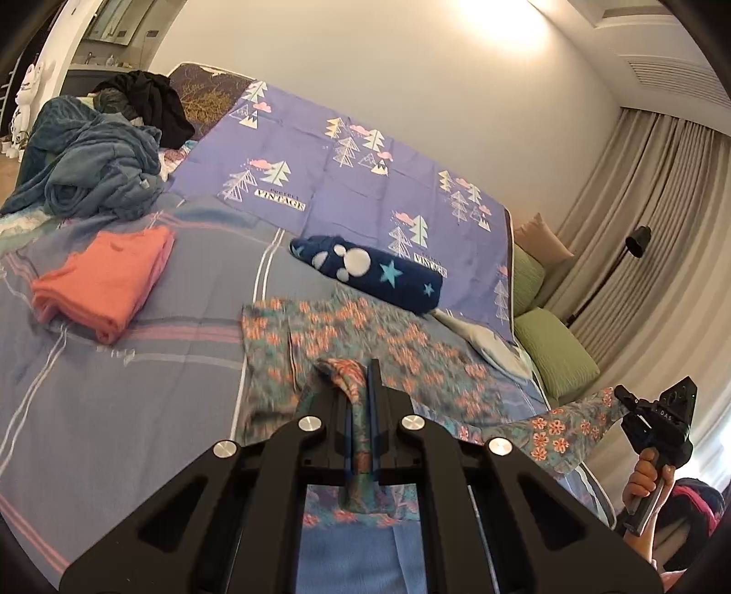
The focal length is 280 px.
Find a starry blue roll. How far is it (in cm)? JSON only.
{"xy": [407, 285], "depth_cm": 63.0}
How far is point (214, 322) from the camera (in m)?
0.32
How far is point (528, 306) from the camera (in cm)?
150.4
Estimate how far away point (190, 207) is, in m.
0.57
